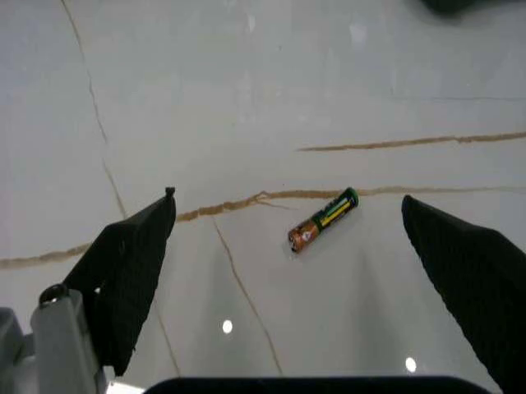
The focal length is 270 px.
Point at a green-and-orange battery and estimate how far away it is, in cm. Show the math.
Location: (321, 220)
Opposite edges: (291, 244), (356, 192)
Size in pixels = √((356 - 291)² + (244 - 192)²) = 83 px
Actual size ≈ 4.4 cm
Distance from the camera = focal length × actual size / size in pixels = 270 × 4.4 / 83 = 14.3 cm
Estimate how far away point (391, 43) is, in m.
0.226
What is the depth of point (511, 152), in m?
0.164
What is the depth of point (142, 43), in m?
0.239
